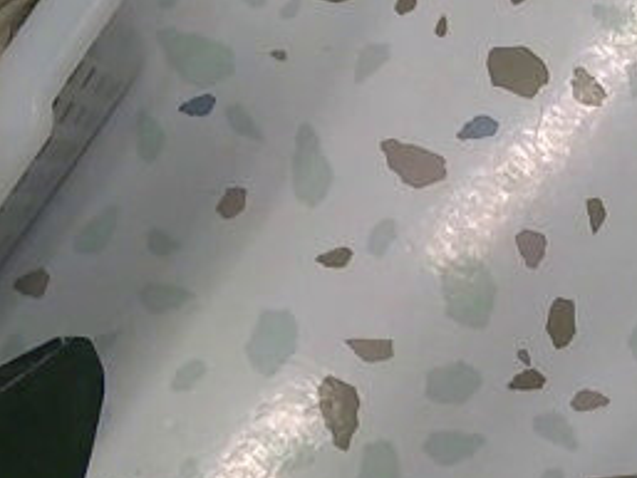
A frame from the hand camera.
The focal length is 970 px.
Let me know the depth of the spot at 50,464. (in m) 0.133 metres
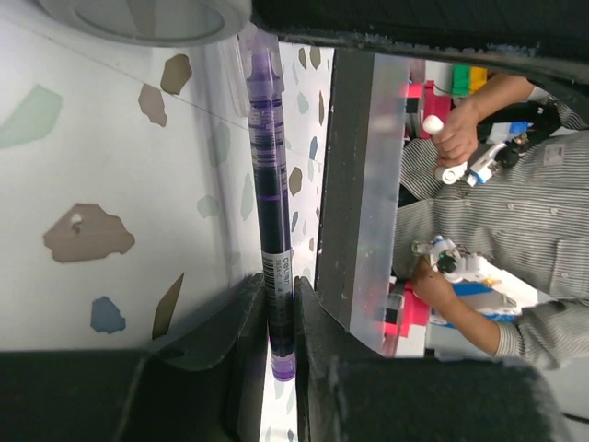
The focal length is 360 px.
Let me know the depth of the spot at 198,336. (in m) 0.083 metres
